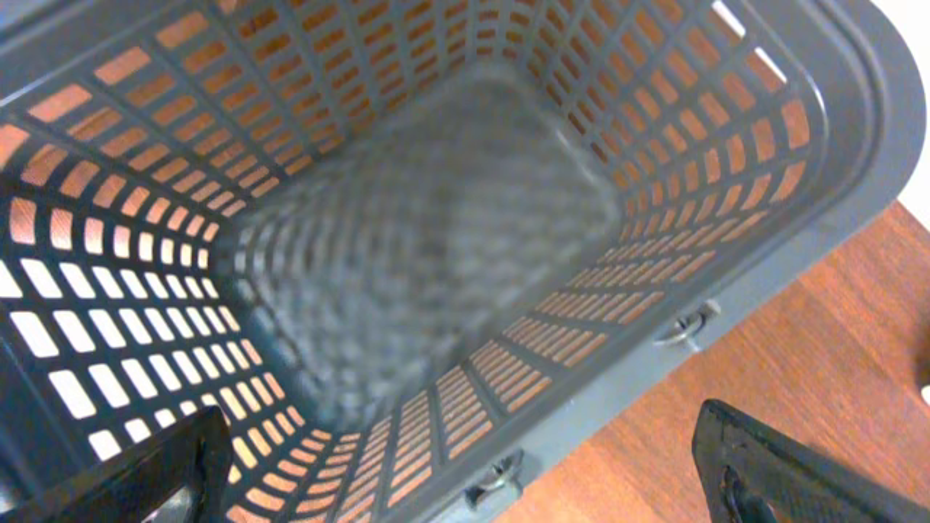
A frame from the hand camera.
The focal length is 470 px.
Along the direction of approach, how far does the basket at [859, 131] lie ahead of the tips? Measure in centimeters. Round it. Say it as you would aloud. -> fifteen centimetres
left or right of the jaws: the basket at [859, 131] -> right
